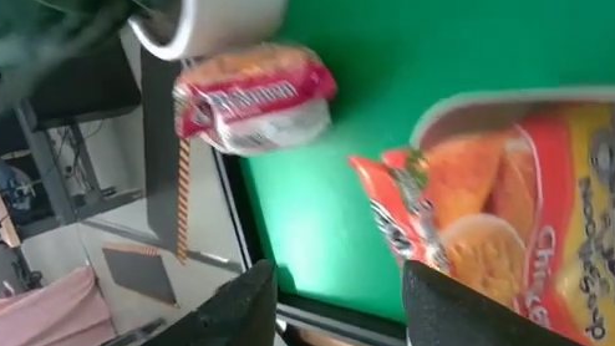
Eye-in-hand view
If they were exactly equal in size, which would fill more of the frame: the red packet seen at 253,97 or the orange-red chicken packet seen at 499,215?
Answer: the orange-red chicken packet
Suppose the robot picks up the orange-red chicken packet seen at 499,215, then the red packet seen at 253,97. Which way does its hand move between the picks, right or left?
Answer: left
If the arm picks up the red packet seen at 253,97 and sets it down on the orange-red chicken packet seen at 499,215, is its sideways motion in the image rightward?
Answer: yes
